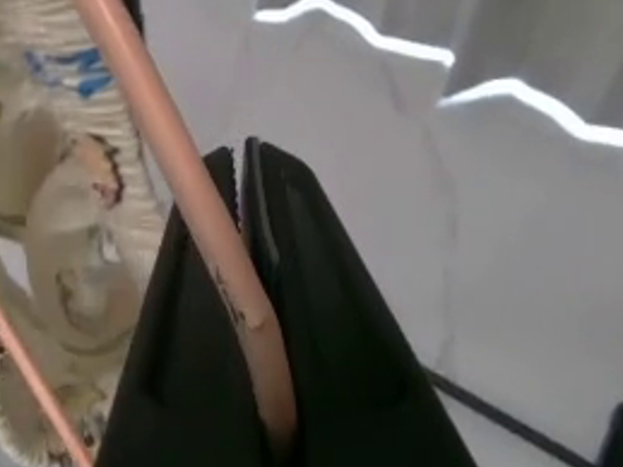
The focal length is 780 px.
As for point column 316, row 66 and point column 441, row 340, the farther away is point column 316, row 66.
The distance between the lens and point column 268, row 66 is 1.51 metres.
Seen from the camera, point column 448, row 140 lies at a depth of 1.45 metres.
Comparing point column 244, row 18 and point column 607, row 54, the smaller distance from the camera belongs to point column 607, row 54.
The camera depth at point column 208, row 42 is 1.53 metres.
